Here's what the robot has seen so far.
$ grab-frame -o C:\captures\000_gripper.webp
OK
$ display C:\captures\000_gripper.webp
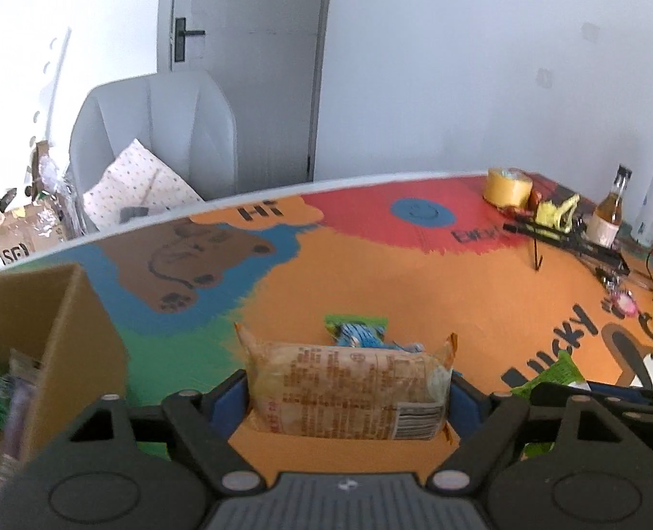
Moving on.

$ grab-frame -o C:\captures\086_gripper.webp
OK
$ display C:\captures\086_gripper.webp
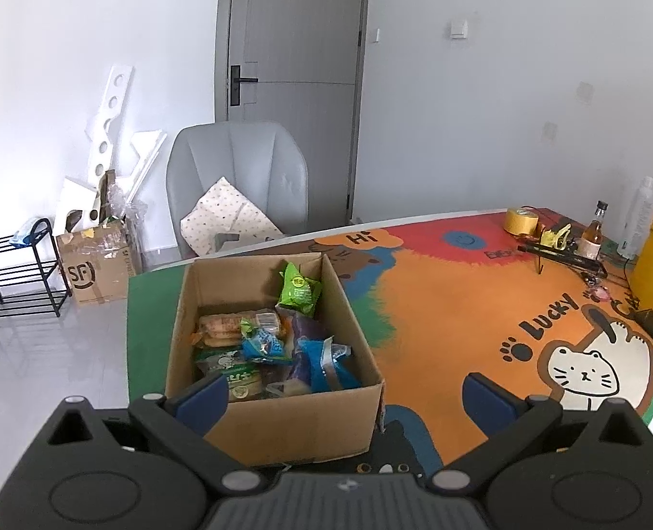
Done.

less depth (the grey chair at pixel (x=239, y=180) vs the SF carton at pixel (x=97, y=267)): The grey chair
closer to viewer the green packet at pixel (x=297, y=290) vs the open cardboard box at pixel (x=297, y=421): The open cardboard box
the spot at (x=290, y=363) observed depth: 30 cm
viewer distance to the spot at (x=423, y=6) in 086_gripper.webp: 138 cm
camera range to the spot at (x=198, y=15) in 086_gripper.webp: 147 cm
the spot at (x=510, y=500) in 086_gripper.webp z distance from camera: 5 cm
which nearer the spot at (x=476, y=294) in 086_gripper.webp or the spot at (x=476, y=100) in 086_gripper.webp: The spot at (x=476, y=294) in 086_gripper.webp
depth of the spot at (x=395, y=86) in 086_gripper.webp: 174 cm
